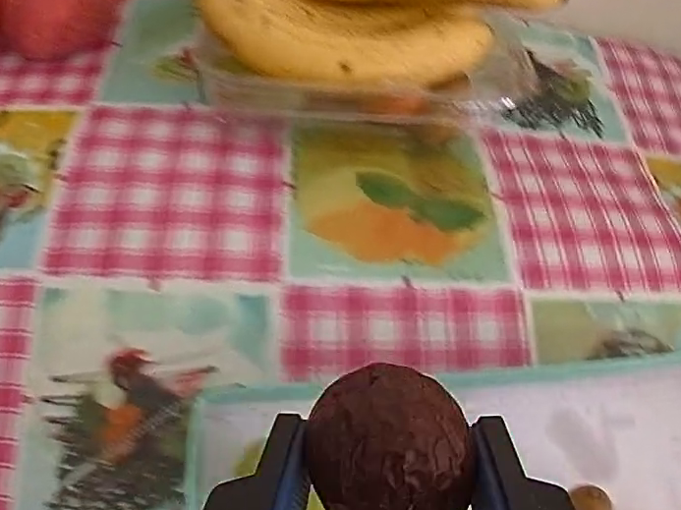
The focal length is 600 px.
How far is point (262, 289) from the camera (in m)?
0.287
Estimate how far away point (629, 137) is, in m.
0.409
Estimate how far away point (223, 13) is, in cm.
27.8
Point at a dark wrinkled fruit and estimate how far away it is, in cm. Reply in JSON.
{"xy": [390, 451], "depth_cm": 10.2}
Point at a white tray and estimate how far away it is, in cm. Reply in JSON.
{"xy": [679, 438], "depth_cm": 28.8}
